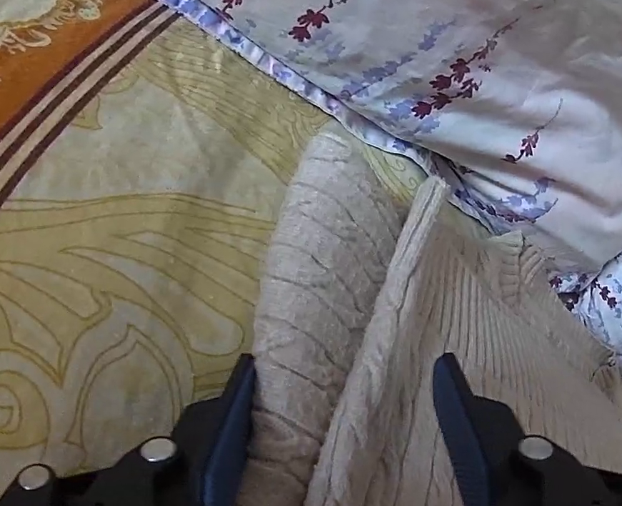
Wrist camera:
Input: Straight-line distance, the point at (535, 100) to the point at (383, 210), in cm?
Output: They're about 10.0 cm apart.
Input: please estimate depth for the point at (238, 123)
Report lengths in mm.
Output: 167 mm, roughly.
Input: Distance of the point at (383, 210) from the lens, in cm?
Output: Close to 16.1 cm.
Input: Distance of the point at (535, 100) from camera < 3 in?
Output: No.
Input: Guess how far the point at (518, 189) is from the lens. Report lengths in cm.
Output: Estimated at 21.6 cm.
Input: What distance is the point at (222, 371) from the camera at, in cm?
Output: 12.1 cm.
